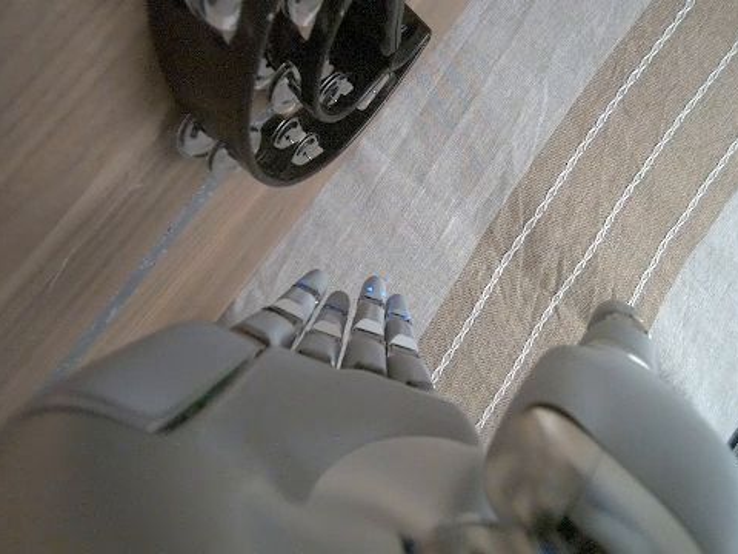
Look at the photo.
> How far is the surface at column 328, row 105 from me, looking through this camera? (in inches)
around 9.9 inches
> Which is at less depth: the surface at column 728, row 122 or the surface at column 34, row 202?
the surface at column 34, row 202
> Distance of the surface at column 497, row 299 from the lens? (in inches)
around 21.3 inches
